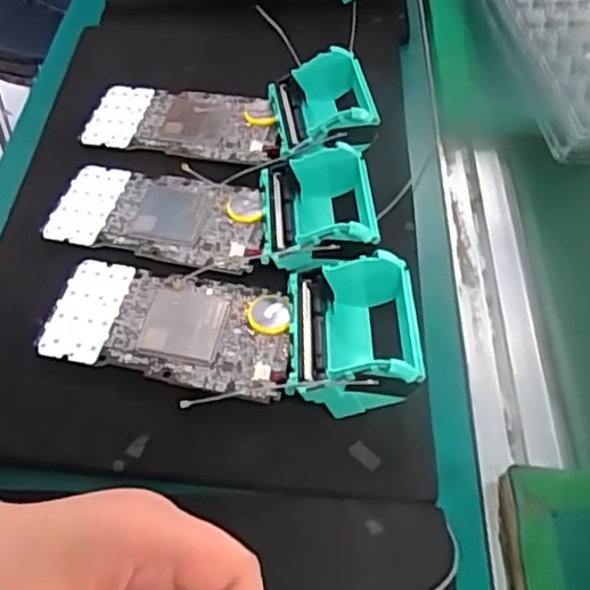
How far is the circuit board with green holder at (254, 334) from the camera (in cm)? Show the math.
Edges: (36, 344), (418, 332)
True span ≈ 19.5 cm
Apparent span = √((418 - 36)² + (344 - 332)²) = 382 px
Focal length ≈ 680 px
Depth = focal length · true span / apparent span = 680 · 19.5 / 382 = 34.7 cm
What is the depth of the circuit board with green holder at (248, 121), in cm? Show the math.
Edges: (83, 143), (371, 91)
True span ≈ 19.3 cm
Apparent span = √((371 - 83)² + (143 - 91)²) = 293 px
Depth = focal length · true span / apparent span = 680 · 19.3 / 293 = 44.8 cm
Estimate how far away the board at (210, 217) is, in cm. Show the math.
Edges: (42, 231), (372, 202)
True span ≈ 19.4 cm
Apparent span = √((372 - 42)² + (231 - 202)²) = 331 px
Depth = focal length · true span / apparent span = 680 · 19.4 / 331 = 39.9 cm
